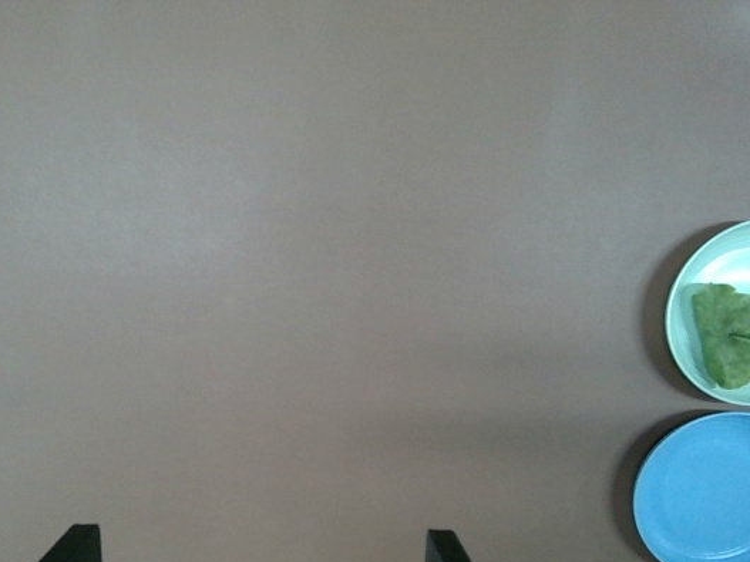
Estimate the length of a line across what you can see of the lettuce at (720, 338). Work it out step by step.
True size ≈ 11.1 cm
Edges: (720, 283), (720, 387)
Size in the image = 387 - 283 = 104 px
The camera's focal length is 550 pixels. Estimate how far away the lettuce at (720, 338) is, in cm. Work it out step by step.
Depth = focal length · true size / size in the image = 550 · 11.1 / 104 = 58.7 cm
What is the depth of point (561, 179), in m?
0.585
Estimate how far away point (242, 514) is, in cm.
65.8
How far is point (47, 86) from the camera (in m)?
0.600
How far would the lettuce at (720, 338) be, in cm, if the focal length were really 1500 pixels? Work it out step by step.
Depth = focal length · true size / size in the image = 1500 · 11.1 / 104 = 160.1 cm
